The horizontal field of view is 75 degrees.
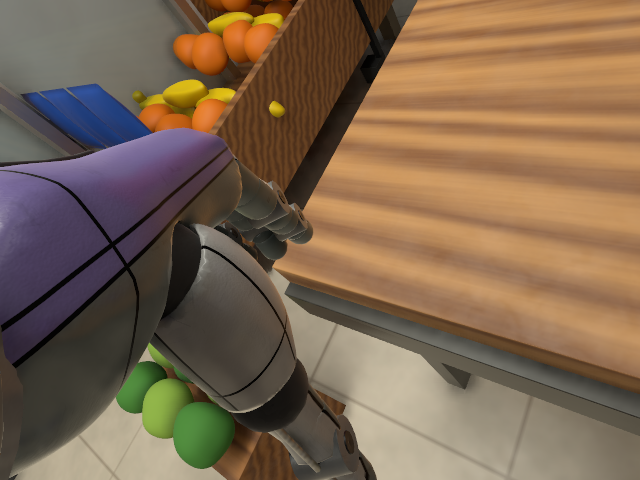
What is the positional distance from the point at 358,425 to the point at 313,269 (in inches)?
31.40

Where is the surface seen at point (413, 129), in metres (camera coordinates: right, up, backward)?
(0.137, 0.162, -0.613)

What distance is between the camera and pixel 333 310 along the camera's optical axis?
579mm

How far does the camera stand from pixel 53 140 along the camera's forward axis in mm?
1608

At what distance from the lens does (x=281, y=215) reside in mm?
179

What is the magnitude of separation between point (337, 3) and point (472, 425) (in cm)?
154.4

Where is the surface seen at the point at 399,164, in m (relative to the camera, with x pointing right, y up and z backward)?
(0.112, 0.106, -0.591)

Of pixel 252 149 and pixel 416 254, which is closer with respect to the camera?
pixel 416 254

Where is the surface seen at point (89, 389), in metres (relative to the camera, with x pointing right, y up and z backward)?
(-0.035, -0.023, -0.063)

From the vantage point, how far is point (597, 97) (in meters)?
0.493

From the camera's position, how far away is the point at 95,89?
1192mm

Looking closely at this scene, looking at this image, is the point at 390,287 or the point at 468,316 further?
the point at 390,287

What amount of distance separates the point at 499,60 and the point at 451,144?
0.515 ft

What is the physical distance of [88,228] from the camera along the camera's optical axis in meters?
0.066

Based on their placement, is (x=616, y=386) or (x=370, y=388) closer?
(x=616, y=386)

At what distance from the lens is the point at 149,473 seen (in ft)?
4.752

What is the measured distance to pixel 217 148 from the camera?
0.407 feet

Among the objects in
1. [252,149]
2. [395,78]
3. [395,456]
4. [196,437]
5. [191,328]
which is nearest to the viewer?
[191,328]

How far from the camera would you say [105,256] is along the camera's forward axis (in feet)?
0.216

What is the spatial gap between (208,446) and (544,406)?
77.7 centimetres

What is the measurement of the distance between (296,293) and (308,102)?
1.160 m

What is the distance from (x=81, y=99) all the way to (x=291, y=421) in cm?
146.0

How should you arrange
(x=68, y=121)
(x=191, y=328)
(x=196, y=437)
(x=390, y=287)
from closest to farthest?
(x=191, y=328) < (x=390, y=287) < (x=196, y=437) < (x=68, y=121)
